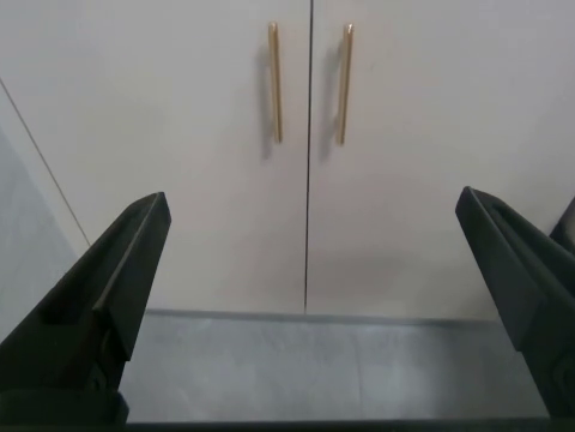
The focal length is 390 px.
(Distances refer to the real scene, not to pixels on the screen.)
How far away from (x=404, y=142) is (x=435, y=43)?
0.125 meters

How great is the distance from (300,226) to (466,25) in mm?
350

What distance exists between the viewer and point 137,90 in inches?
18.76

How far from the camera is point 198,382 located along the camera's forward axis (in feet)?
2.690

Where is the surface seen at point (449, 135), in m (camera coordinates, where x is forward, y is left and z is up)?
(0.491, -0.205, 0.102)

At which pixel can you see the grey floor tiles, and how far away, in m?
[300,353], 0.864 m

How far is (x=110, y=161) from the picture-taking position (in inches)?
21.90

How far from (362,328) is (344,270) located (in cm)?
27.0

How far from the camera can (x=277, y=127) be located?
469 millimetres

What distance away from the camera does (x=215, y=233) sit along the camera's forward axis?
2.125 feet

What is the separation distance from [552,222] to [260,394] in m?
0.624

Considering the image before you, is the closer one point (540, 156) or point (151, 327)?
point (540, 156)

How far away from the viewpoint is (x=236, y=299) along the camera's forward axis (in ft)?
2.560

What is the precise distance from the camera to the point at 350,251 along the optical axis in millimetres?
659

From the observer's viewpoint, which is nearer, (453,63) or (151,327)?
(453,63)

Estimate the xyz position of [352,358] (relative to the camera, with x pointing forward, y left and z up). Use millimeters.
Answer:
(849, -143, -314)

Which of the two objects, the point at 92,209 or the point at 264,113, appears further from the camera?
the point at 92,209

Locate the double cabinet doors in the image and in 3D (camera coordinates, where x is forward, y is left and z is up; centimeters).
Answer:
(204, 180), at (56.9, 12.3, 5.1)

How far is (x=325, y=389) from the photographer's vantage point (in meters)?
0.803
